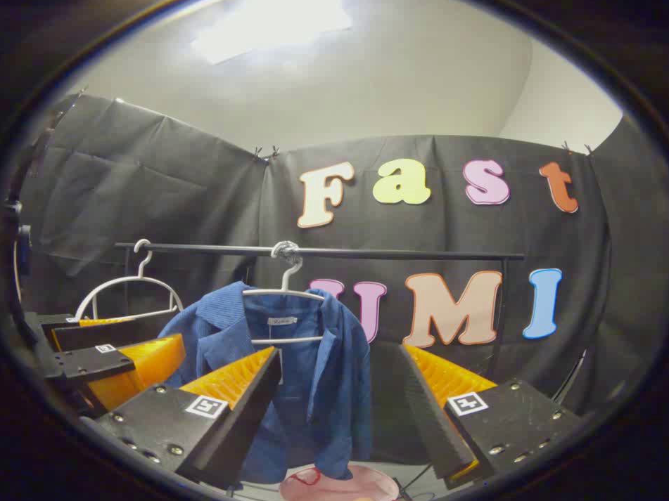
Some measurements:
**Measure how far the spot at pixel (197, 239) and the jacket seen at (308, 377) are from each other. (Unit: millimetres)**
808 mm

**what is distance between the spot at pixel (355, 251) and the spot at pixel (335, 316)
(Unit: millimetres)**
147 mm

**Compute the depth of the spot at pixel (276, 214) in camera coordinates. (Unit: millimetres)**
1073 mm

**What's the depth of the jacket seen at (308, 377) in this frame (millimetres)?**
357 mm

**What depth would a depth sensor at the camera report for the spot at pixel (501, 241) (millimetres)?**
661 mm

